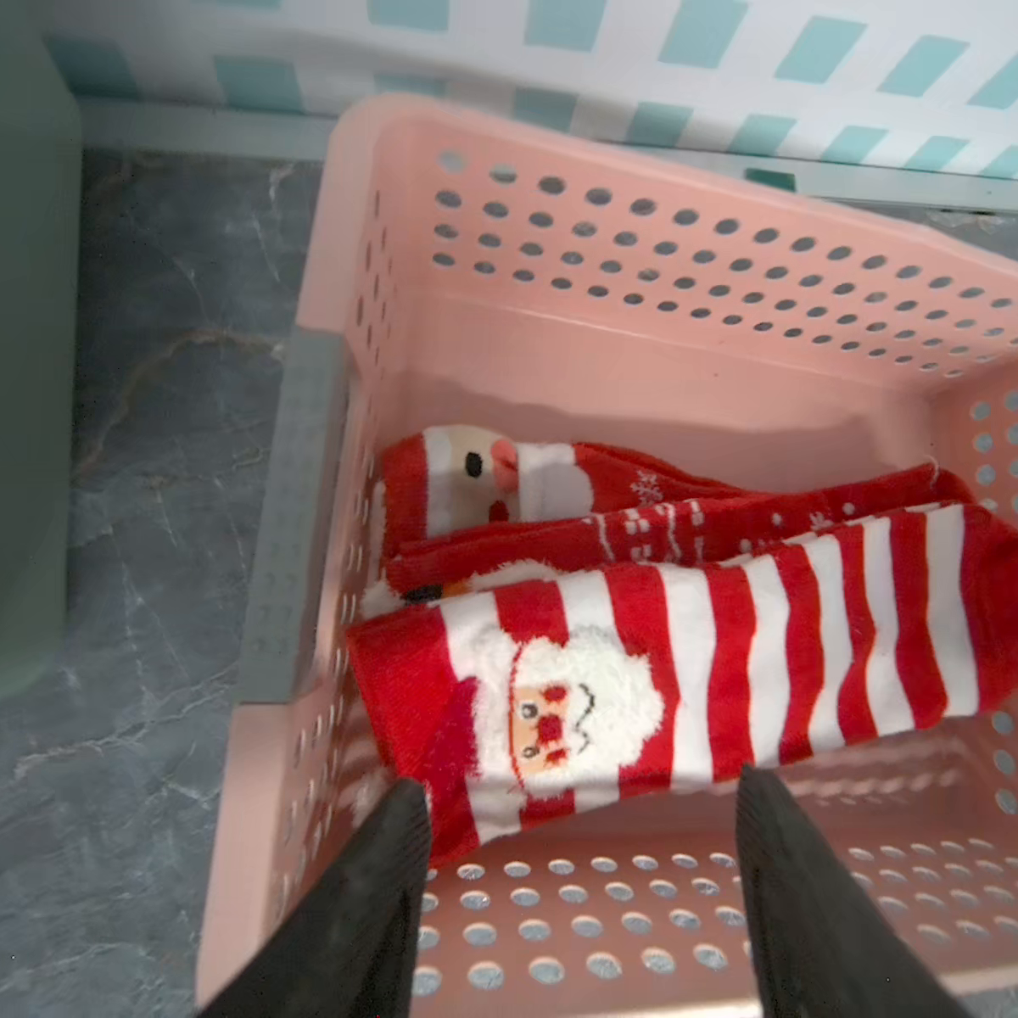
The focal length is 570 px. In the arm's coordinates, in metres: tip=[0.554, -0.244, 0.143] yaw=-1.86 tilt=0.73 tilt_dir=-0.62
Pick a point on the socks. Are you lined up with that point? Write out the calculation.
Socks: pixel (681, 671)
Going straight down, the gripper lands at: (509, 740)
Error right in the picture ≈ 0.052 m
Error up in the picture ≈ 0.017 m
Picture right, in the arm's axes = (cos(yaw), sin(yaw)) = (cos(-1.86), sin(-1.86)) = (-0.285, -0.958)
Picture up, in the arm's axes = (-sin(yaw), cos(yaw)) = (0.958, -0.285)
Move = error right × picture right + error up × picture up = 0.052 × (-0.285, -0.958) + 0.017 × (0.958, -0.285) = (0.001, -0.055) m
New position = tip + move = (0.554, -0.244) + (0.001, -0.055) = (0.555, -0.299) m
Length of the move = √(0.001² + (-0.055)²) = 0.055 m
Lined up (within 0.02 m)? 0.055 ≥ 0.02, so no
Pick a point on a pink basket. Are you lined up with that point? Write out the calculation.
Pink basket: pixel (726, 290)
Going straight down, the gripper lands at: (509, 740)
Error right in the picture ≈ 0.081 m
Error up in the picture ≈ 0.147 m
Picture right, in the arm's axes = (cos(yaw), sin(yaw)) = (cos(-1.86), sin(-1.86)) = (-0.285, -0.958)
Picture up, in the arm's axes = (-sin(yaw), cos(yaw)) = (0.958, -0.285)
Move = error right × picture right + error up × picture up = 0.081 × (-0.285, -0.958) + 0.147 × (0.958, -0.285) = (0.118, -0.119) m
New position = tip + move = (0.554, -0.244) + (0.118, -0.119) = (0.672, -0.363) m
Length of the move = √(0.118² + (-0.119)²) = 0.168 m
Lined up (within 0.02 m)? 0.168 ≥ 0.02, so no
